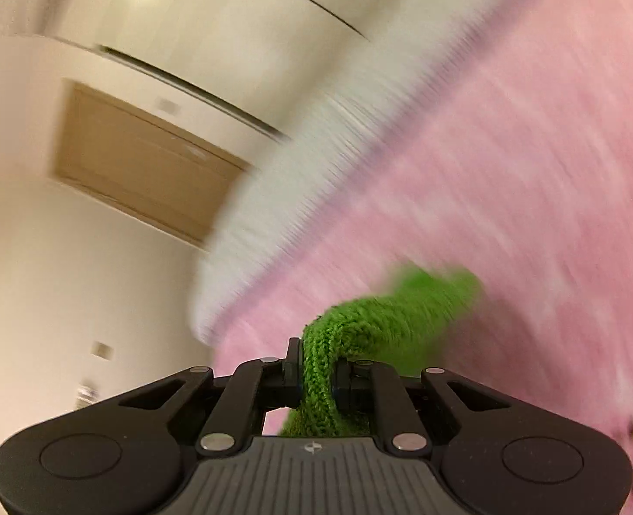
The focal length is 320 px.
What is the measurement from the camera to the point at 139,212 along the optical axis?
7.640 ft

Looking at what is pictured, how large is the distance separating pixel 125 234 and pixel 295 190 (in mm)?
1901

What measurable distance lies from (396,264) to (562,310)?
1.102 feet

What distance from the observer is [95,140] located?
1.892 metres

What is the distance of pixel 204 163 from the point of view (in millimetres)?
2114

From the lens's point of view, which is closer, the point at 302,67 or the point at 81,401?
the point at 81,401

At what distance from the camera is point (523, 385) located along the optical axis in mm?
301

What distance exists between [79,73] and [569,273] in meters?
2.651

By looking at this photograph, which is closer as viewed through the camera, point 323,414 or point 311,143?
point 323,414

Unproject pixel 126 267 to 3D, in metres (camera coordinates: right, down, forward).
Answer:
(-1.347, 0.053, 2.033)

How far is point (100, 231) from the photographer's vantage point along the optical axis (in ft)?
6.767

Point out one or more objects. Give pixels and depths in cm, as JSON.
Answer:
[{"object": "wooden door", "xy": [135, 162], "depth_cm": 205.5}]

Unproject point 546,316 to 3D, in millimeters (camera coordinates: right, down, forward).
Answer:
(276, 67, 315)

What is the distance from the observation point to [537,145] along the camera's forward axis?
16.11 inches

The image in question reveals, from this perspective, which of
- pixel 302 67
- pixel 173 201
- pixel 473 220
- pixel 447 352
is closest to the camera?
pixel 447 352

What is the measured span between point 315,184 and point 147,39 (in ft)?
5.666

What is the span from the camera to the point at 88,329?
1.580 meters

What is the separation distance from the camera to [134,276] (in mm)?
2031
